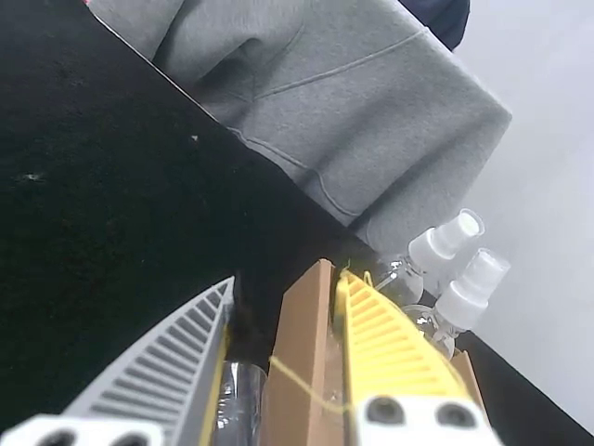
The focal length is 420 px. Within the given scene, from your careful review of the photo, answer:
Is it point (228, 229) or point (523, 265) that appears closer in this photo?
point (228, 229)

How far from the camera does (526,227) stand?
49.05 inches

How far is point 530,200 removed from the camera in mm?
1281

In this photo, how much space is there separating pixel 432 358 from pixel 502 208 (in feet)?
4.701

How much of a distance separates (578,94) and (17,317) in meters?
1.415

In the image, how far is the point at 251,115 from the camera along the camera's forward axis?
0.613 metres

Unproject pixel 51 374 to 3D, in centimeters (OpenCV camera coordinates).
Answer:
(-10.8, 7.1, 19.3)

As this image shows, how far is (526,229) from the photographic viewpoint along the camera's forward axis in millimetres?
1240

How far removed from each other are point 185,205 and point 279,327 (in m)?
0.117

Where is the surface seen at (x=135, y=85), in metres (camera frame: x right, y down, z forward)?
(-0.139, -0.123, 0.389)

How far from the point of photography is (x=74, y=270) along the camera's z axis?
23.3 centimetres

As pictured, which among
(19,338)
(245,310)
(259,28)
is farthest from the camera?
(259,28)

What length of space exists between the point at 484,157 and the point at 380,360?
56.3 cm

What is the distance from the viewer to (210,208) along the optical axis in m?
0.342

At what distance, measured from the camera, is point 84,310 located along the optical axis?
0.728 feet

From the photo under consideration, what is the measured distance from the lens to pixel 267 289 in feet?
1.061

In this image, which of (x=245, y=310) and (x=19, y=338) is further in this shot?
(x=245, y=310)

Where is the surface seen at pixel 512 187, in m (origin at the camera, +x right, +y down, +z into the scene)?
(0.728, -0.102, 1.359)

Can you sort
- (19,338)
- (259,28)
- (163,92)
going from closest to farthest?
(19,338) → (163,92) → (259,28)

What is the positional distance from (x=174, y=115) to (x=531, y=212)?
3.936 feet

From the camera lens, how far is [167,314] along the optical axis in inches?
9.92

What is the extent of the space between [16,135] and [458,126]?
20.05 inches
